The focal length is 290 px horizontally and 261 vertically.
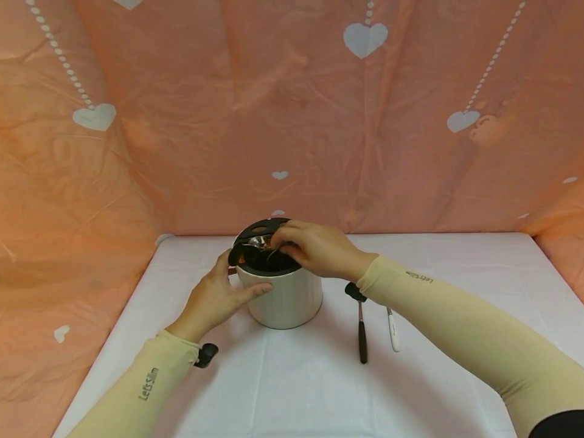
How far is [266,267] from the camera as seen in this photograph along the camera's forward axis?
48.6 centimetres

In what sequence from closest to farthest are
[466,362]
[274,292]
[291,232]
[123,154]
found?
[466,362], [291,232], [274,292], [123,154]

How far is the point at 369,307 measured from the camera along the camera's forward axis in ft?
2.020

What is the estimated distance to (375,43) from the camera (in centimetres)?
38.2

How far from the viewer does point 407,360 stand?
520 millimetres

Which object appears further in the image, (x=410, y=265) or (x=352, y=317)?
(x=410, y=265)

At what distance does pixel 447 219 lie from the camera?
713 millimetres

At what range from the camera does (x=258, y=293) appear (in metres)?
0.472

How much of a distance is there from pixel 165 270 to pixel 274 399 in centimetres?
41.9

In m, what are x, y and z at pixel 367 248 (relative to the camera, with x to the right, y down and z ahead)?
(0.194, 0.086, 0.726)

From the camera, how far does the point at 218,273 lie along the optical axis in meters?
0.486

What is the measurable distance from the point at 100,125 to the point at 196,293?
13.65 inches

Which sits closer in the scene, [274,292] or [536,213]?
[274,292]

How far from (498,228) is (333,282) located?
494 millimetres

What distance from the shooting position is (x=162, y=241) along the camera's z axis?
818 millimetres

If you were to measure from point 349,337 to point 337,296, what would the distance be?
104 millimetres

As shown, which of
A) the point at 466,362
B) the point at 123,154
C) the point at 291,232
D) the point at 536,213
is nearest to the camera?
the point at 466,362

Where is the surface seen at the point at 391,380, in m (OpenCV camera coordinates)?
(0.177, 0.320, 0.497)

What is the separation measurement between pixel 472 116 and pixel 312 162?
301 mm

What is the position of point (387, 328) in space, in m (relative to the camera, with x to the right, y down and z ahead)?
(0.196, 0.251, 0.575)

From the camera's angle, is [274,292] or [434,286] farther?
[274,292]

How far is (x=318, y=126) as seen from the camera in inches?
19.62

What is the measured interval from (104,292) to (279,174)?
43.8 cm
